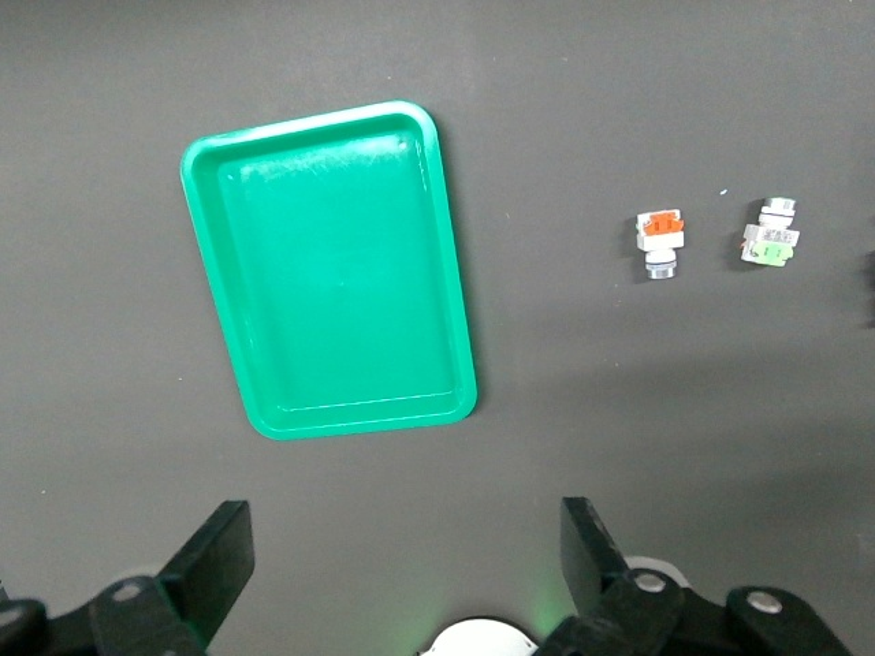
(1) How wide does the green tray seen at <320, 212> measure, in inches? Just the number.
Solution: 10.2
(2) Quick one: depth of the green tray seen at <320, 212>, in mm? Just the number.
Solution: 552
